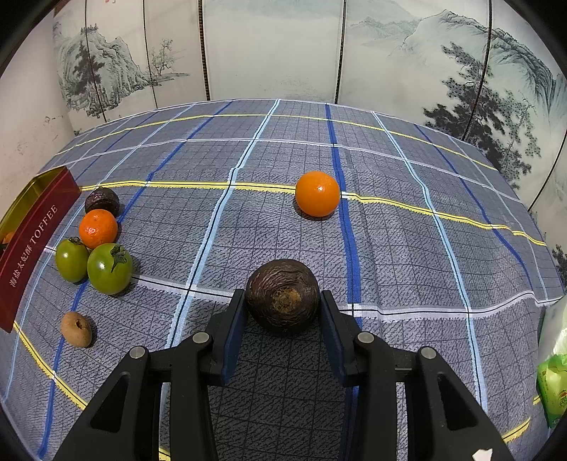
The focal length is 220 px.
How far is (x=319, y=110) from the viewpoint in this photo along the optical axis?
362 mm

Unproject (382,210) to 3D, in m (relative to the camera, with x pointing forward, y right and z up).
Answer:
(0.179, 0.091, 0.027)

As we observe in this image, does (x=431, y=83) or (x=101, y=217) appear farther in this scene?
(x=431, y=83)

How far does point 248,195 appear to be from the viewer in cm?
18.9

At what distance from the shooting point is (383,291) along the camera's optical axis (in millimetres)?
129

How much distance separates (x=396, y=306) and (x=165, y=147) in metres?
0.334

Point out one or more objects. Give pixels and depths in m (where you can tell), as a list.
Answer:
- green packet [552,382]
- small brown fruit [76,329]
- dark brown wrinkled fruit [283,295]: 0.104 m
- tangerine [98,227]: 0.133 m
- orange [316,193]: 0.152 m

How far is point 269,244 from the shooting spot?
0.506 feet

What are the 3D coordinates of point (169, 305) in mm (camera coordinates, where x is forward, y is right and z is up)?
(123, -71, -42)

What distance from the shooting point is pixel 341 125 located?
1.021 feet

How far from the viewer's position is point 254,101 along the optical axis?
40.1 centimetres

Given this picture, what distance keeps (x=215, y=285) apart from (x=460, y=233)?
0.746 ft

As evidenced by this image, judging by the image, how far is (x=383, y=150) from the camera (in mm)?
259

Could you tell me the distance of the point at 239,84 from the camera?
0.653 metres

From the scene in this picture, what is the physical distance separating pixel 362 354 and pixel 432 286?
0.102 metres

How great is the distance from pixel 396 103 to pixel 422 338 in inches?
30.03

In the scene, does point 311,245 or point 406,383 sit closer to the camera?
point 406,383

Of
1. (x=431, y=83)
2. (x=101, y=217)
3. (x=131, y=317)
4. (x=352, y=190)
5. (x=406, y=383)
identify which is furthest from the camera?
(x=431, y=83)
